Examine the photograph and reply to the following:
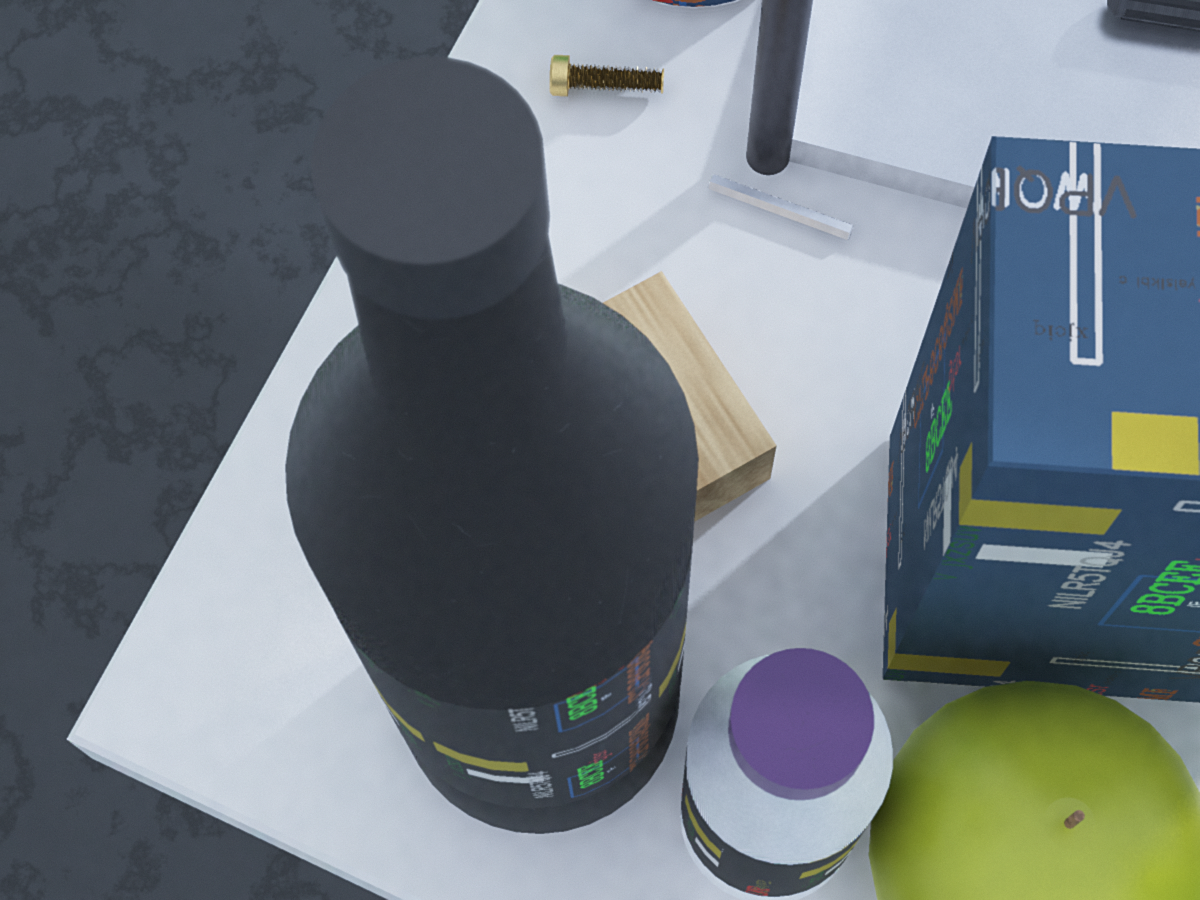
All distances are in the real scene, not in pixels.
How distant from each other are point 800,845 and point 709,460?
0.128 m

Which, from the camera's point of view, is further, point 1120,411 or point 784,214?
point 784,214

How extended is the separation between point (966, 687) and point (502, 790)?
0.466ft

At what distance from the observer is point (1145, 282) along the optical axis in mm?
382

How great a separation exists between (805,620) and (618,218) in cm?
13.4

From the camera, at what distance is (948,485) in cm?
42.4

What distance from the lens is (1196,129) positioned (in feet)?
1.882

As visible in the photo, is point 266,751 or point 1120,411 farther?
point 266,751

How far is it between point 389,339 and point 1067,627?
0.813 feet

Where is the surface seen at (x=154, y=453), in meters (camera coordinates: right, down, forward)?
(-0.291, 0.002, 1.274)

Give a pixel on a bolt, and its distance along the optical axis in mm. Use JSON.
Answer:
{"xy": [600, 77], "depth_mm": 590}

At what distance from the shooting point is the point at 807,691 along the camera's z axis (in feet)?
1.344

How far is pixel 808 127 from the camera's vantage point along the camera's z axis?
0.576 metres

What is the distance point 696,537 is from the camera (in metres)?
0.547

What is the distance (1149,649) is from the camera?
0.482 meters

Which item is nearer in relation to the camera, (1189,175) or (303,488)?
(303,488)

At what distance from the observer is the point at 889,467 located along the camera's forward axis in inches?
21.67

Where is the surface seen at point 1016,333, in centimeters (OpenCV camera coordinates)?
(8.1, -2.3, 37.9)
